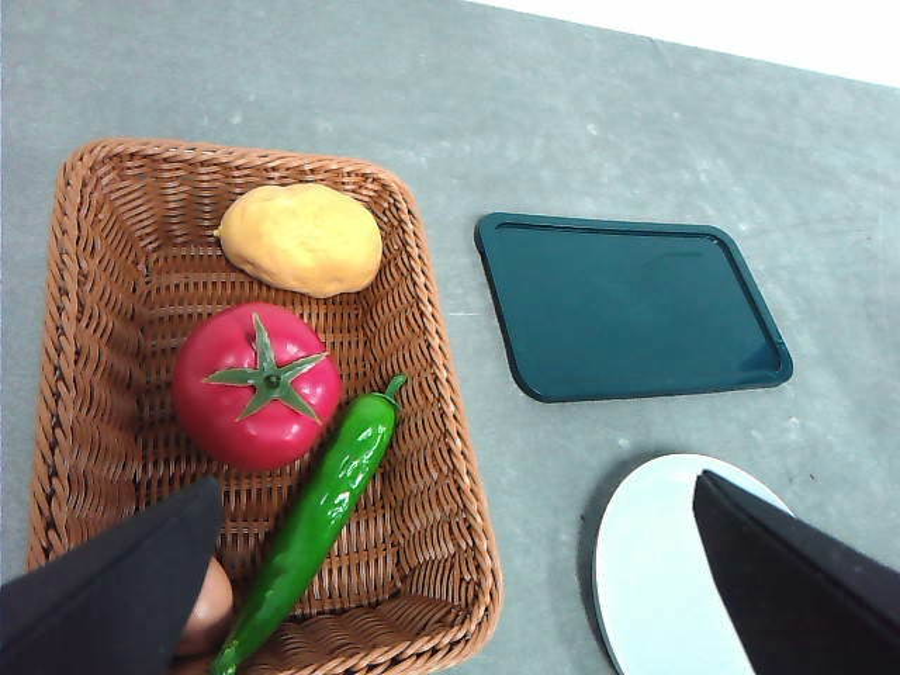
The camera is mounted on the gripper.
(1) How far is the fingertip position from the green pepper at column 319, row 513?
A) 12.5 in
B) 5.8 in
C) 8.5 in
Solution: C) 8.5 in
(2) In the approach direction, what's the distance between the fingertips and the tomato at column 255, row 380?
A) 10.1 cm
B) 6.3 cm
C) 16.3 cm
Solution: C) 16.3 cm
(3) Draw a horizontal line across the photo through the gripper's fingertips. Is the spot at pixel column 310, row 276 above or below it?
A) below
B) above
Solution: B) above
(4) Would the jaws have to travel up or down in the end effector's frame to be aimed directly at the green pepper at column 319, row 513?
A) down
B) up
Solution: A) down
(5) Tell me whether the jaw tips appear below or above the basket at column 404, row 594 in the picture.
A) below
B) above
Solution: B) above
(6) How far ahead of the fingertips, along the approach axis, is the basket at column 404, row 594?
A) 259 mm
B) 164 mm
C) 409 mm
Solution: B) 164 mm
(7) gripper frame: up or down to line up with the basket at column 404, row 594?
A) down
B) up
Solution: A) down
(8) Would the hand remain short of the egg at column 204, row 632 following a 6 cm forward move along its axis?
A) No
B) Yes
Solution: B) Yes
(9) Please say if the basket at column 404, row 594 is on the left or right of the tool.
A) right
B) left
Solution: B) left
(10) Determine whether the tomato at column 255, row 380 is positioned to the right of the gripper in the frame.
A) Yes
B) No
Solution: B) No
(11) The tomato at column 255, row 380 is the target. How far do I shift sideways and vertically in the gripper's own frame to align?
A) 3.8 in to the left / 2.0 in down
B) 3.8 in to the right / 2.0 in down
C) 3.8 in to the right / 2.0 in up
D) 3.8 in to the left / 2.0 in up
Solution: A) 3.8 in to the left / 2.0 in down
